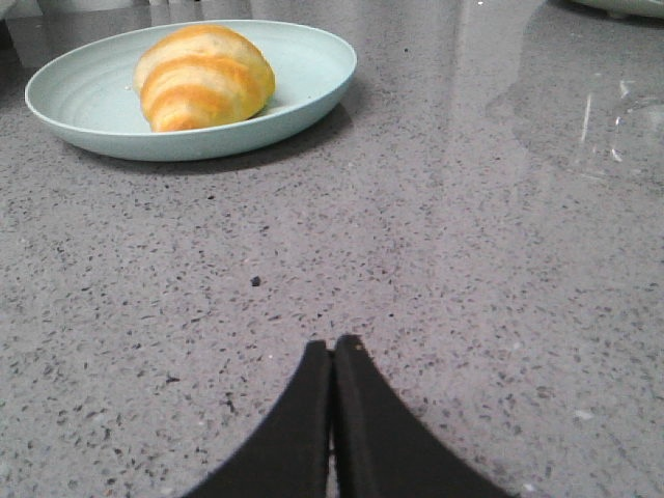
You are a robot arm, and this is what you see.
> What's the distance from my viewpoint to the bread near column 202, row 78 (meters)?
0.280 metres or so.
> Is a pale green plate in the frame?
yes
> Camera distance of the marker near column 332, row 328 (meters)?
I can't spot any marker.
